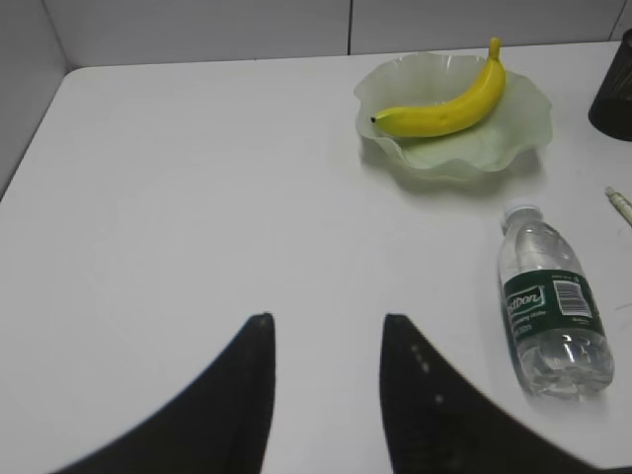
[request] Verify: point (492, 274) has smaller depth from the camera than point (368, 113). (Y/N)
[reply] Y
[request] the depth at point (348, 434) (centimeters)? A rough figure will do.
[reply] 34 cm
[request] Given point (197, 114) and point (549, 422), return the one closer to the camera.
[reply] point (549, 422)
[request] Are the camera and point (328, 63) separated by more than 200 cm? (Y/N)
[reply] N
